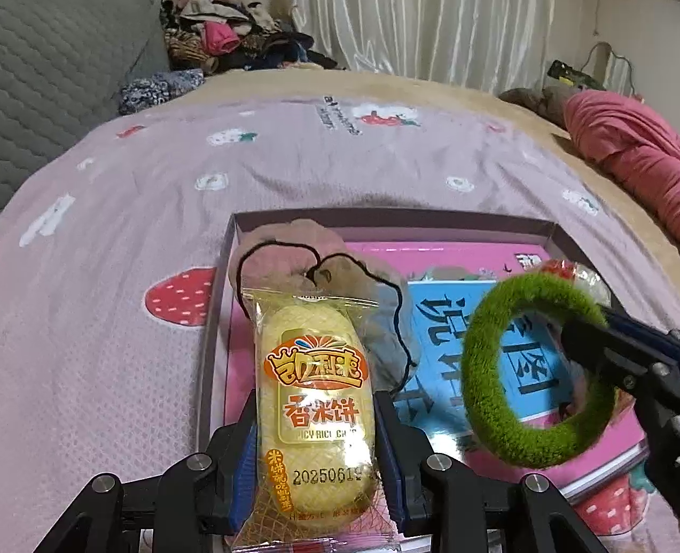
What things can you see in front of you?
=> I can see a packaged rice cake, a fuzzy ring, a sheer bundle with dark cord, a shallow box, bedding, curtains and a pile of clothes.
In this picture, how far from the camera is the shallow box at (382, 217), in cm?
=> Depth: 26.2 cm.
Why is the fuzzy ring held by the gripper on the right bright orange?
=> It isn't orange; the fuzzy ring at the right-hand gripper is green.
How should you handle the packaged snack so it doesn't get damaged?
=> Hold it gently by its sides with light pressure, since a rice cake can crumble and its plastic wrapper can tear.
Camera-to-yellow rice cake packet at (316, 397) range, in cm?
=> About 9.9 cm.
